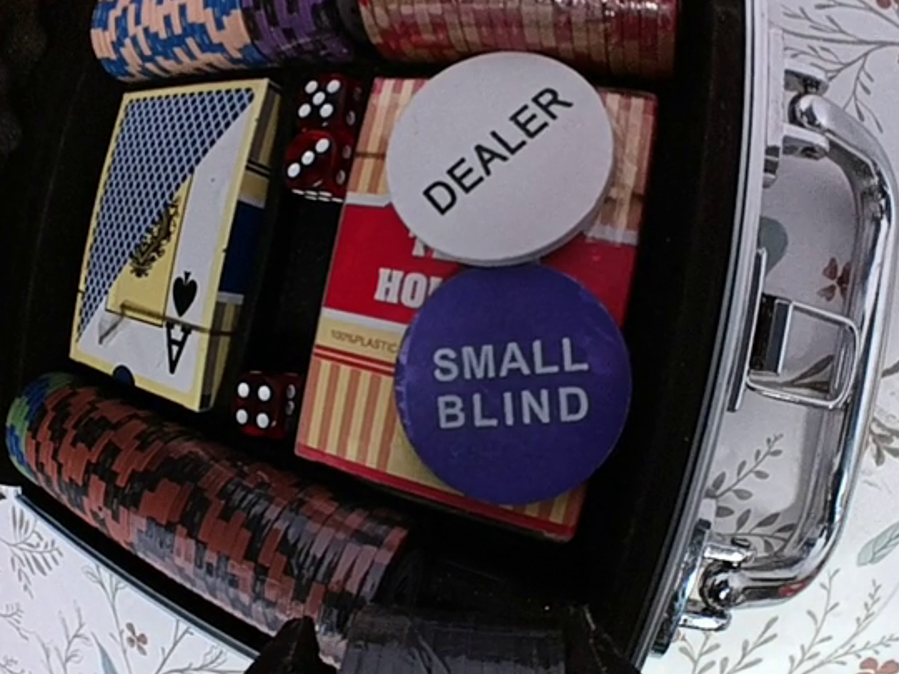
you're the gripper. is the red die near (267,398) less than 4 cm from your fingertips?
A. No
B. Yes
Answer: A
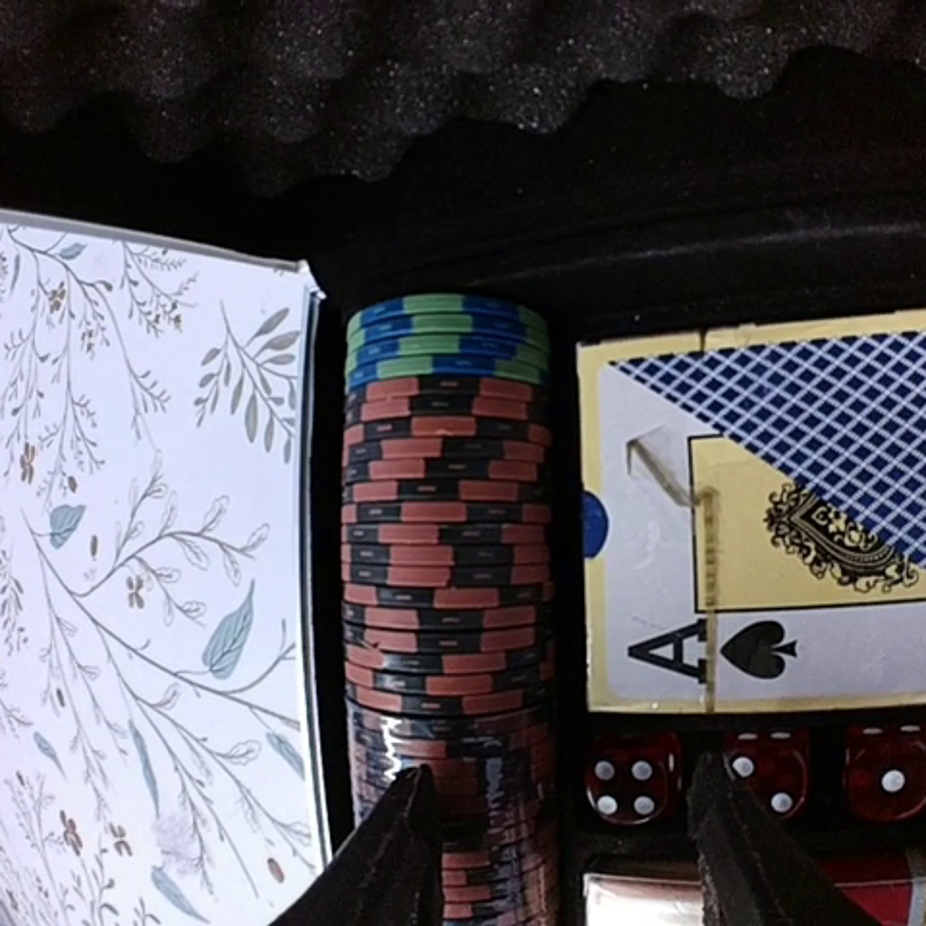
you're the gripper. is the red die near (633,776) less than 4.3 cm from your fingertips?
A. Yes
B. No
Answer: A
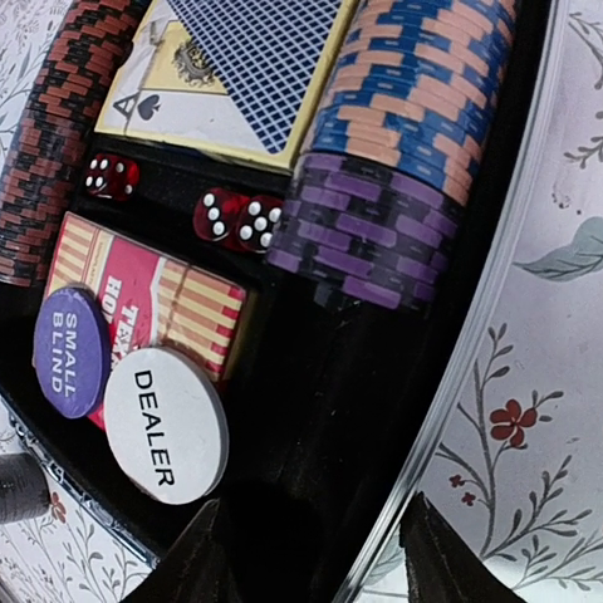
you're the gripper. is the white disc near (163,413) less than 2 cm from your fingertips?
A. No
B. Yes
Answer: A
